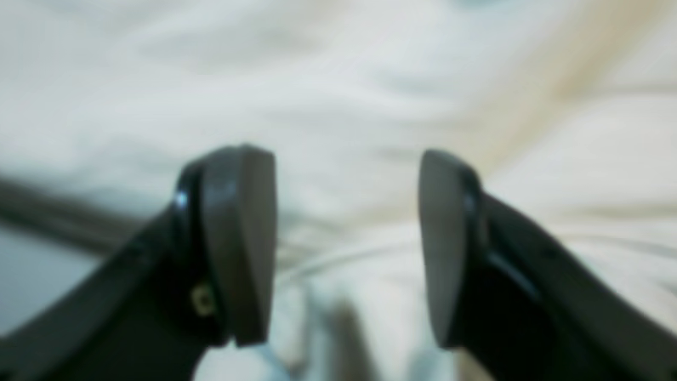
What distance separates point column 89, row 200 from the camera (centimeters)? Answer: Approx. 19.4 cm
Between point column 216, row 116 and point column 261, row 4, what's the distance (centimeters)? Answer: Approx. 5.0 cm
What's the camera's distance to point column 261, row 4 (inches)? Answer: Approx. 7.7 in
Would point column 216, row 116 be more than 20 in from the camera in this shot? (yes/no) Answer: No
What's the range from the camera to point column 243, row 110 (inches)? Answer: Approx. 7.6 in
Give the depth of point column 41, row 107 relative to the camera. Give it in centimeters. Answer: Approx. 19.6 cm
